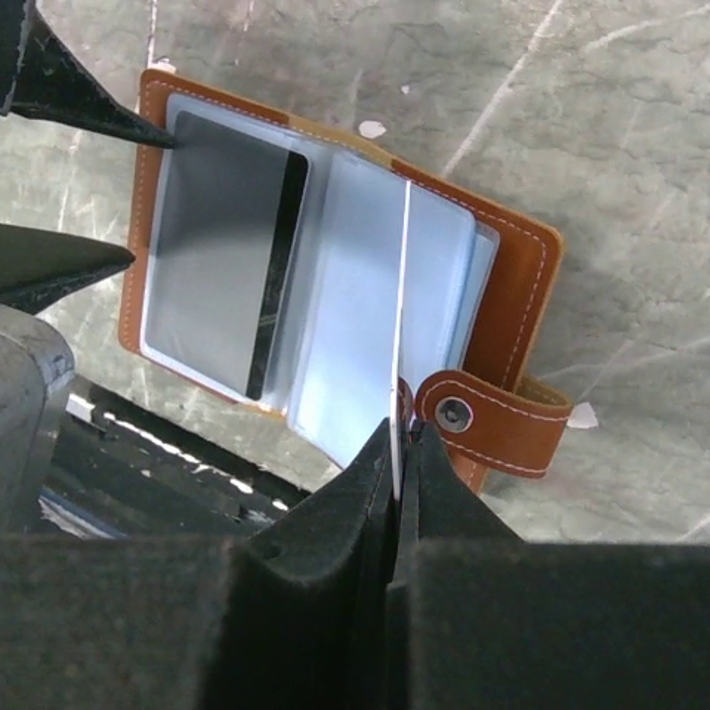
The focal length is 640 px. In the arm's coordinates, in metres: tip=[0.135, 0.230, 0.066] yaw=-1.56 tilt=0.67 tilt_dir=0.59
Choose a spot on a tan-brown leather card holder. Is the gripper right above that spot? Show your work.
Tan-brown leather card holder: pixel (506, 437)
Going straight down, the gripper lands at: (477, 369)
Offset right in the image: about 0.017 m
Offset up in the image: about -0.007 m
Image right, in the arm's axes = (cos(yaw), sin(yaw)) = (cos(-1.56), sin(-1.56)) = (0.011, -1.000)
Image up, in the arm's axes = (-sin(yaw), cos(yaw)) = (1.000, 0.011)
Move = offset right * image right + offset up * image up = 0.017 * (0.011, -1.000) + (-0.007) * (1.000, 0.011) = (-0.007, -0.017) m
Goal = tip + move = (0.135, 0.230) + (-0.007, -0.017) = (0.128, 0.213) m
Distance to move = sqrt((-0.007)^2 + (-0.017)^2) = 0.018 m
Lined up (within 0.02 m)? 0.018 < 0.02, so yes
